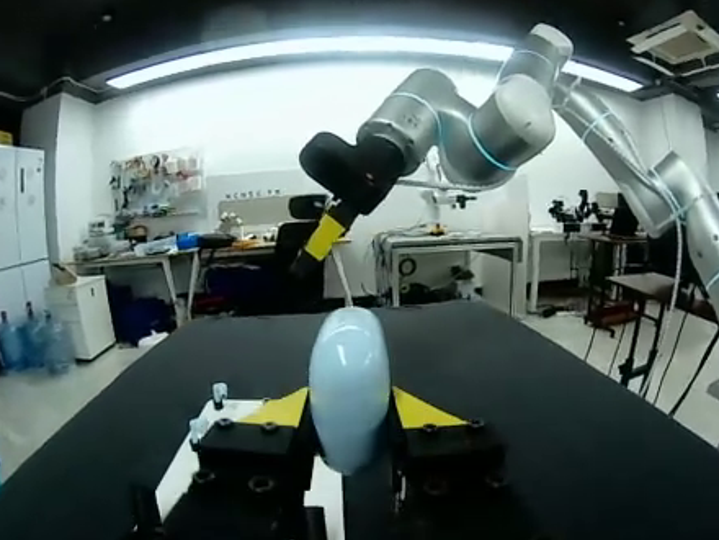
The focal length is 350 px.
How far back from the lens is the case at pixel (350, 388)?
Maybe 88 mm.
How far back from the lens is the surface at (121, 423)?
Maybe 311 mm.
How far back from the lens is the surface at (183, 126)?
Maybe 2927 mm.
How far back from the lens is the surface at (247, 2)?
Maybe 2282 mm.
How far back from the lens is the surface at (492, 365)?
Maybe 452 mm.
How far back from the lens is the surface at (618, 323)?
Maybe 2401 mm.
